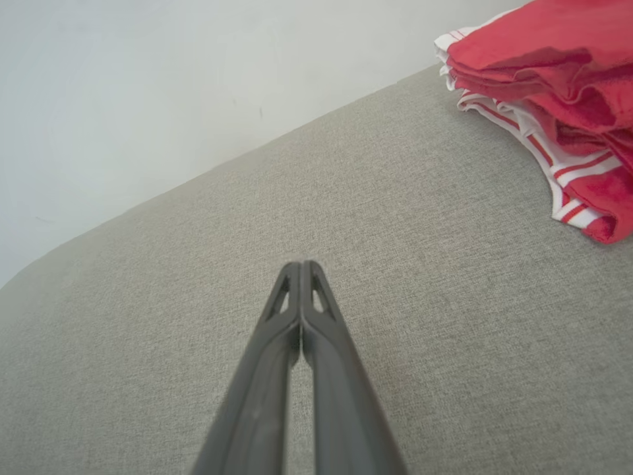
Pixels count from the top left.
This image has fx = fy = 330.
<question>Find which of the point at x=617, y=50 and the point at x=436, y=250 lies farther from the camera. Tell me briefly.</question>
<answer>The point at x=436, y=250.</answer>
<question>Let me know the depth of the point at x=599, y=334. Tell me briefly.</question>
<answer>Maybe 0.131 m.</answer>
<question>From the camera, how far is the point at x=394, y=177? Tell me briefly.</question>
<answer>About 0.246 m from the camera.</answer>
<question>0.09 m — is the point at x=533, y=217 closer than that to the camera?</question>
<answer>No</answer>
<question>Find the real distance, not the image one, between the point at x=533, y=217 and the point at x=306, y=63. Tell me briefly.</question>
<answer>About 0.480 m, straight-line.</answer>
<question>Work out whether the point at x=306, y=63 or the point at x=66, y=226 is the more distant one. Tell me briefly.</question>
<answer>Looks like the point at x=66, y=226.</answer>
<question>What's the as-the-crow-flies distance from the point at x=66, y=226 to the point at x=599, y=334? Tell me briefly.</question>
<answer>roughly 0.913 m</answer>
